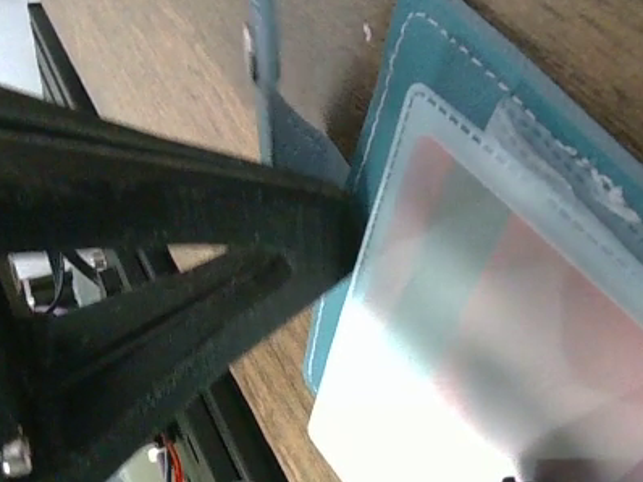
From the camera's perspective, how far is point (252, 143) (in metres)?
0.17

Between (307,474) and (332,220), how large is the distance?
109 millimetres

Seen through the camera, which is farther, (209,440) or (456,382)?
(209,440)

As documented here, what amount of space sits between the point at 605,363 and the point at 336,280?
54mm

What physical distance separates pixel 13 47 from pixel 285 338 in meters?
0.43

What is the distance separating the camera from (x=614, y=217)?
2.70 inches

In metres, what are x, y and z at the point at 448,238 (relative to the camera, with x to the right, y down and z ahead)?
(0.019, 0.000, 0.093)

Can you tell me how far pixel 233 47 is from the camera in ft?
0.54

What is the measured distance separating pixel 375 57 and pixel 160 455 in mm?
298

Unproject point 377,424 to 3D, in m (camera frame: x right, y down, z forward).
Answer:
(0.012, 0.038, 0.129)

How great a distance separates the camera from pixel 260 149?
0.16m

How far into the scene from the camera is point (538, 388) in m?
0.08

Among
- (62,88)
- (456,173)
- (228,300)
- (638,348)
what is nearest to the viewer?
(638,348)

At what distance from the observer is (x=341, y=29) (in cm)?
11.7

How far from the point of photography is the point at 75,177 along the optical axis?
0.266 ft

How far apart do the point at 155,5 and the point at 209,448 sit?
0.17m

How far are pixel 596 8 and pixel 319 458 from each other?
0.14m

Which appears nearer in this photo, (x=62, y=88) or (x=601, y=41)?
(x=601, y=41)

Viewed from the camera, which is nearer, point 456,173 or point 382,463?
point 456,173

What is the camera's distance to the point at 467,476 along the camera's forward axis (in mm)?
104

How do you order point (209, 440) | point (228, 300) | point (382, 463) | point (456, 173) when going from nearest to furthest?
point (456, 173)
point (228, 300)
point (382, 463)
point (209, 440)

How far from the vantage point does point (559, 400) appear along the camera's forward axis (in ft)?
0.26

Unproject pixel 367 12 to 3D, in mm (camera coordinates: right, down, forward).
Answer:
(8, -38, 108)
